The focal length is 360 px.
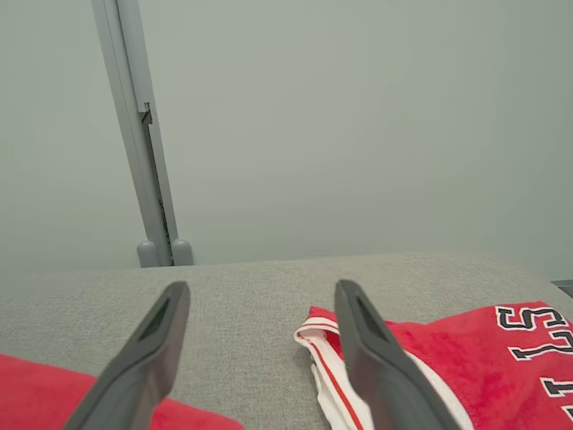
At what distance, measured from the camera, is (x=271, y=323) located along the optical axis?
0.983 feet

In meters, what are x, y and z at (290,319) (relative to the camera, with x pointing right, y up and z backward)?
(0.003, -0.092, -0.306)

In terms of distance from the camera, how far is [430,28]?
2.088 ft

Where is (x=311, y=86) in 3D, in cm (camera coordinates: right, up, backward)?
(4.0, 21.6, -64.9)

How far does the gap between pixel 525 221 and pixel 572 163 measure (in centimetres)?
13.6

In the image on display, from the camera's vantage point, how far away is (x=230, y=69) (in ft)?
2.04

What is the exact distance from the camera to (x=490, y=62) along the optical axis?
0.67 m

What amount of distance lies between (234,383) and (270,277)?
149 mm

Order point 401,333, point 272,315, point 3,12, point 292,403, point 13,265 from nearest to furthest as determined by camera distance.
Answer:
point 292,403 → point 401,333 → point 272,315 → point 3,12 → point 13,265

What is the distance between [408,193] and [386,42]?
27.4 cm

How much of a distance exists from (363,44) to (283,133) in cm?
18.9

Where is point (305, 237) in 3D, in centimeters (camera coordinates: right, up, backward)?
(3.7, -4.8, -76.0)

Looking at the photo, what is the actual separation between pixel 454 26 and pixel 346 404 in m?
0.64

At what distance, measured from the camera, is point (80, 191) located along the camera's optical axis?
66.8cm

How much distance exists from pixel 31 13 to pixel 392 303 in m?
0.67

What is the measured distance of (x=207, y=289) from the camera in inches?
13.93

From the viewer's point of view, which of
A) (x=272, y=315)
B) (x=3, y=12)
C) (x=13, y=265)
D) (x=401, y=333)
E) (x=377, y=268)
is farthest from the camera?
(x=13, y=265)

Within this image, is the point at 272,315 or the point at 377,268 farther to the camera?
the point at 377,268

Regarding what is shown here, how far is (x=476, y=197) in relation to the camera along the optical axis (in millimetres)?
765

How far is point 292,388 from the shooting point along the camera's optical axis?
236 millimetres

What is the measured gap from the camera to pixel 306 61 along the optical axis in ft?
2.08

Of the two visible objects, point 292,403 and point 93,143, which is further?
point 93,143

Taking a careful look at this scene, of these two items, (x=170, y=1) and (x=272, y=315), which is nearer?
(x=272, y=315)
